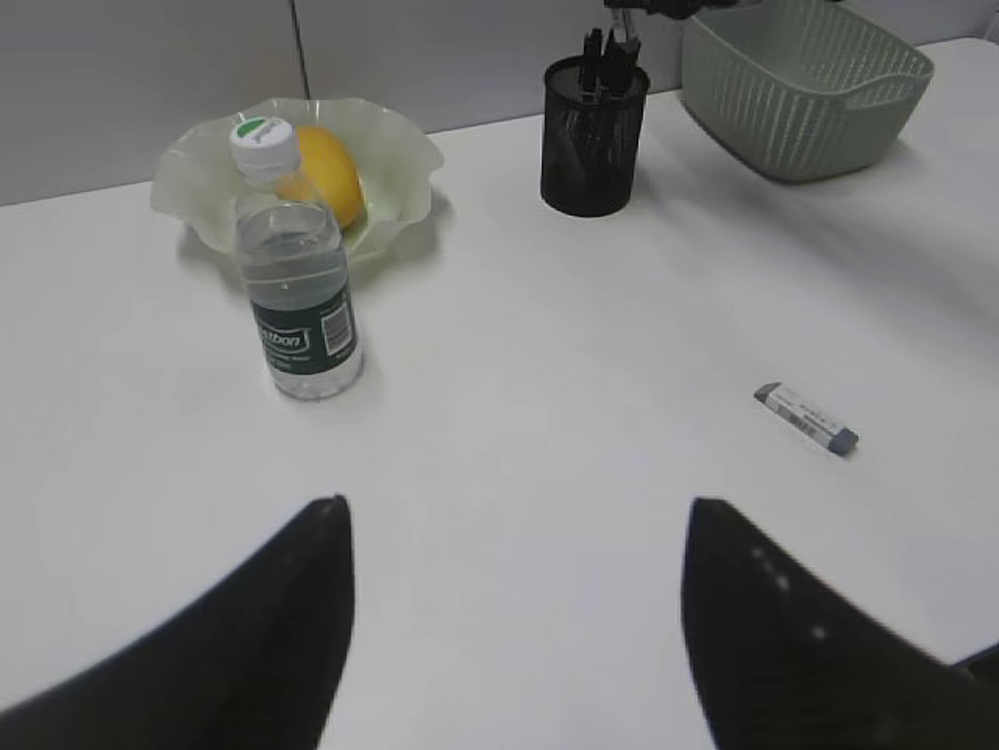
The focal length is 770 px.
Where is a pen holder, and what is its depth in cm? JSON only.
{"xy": [590, 125], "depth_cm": 58.0}
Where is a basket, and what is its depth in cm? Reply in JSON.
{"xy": [820, 124], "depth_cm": 61.7}
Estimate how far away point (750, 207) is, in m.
0.647
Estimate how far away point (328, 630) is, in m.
0.106
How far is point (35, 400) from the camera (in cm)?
47.9
